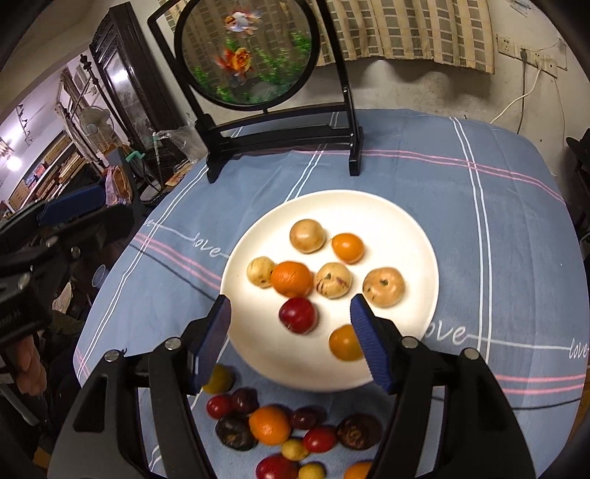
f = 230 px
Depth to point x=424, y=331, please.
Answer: approx. 171 mm
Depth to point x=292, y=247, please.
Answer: approx. 309 mm
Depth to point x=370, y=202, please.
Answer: approx. 286 mm
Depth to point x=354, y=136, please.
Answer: approx. 367 mm
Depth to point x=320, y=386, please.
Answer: approx. 175 mm
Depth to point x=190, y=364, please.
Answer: approx. 68 mm
